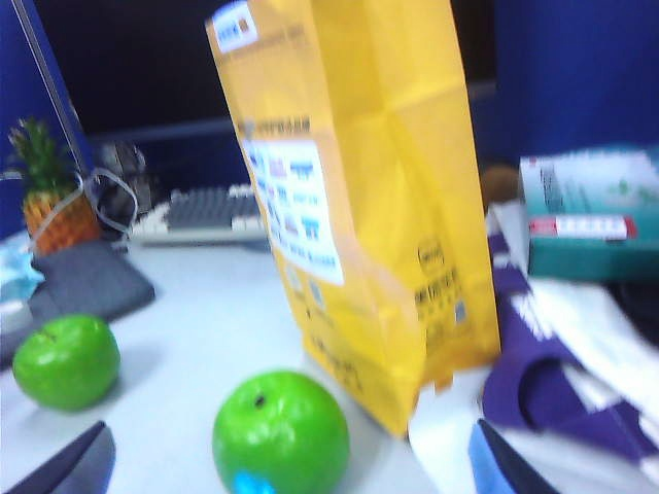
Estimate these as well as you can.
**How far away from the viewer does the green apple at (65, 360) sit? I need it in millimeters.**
381 millimetres

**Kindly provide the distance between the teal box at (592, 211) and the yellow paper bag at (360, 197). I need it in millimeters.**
210 millimetres

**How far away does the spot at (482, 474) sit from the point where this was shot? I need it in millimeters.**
79 millimetres

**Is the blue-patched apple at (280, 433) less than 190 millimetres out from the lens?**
no

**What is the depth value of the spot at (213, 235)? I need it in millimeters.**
698 millimetres

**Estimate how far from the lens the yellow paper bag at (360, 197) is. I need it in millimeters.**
256 millimetres

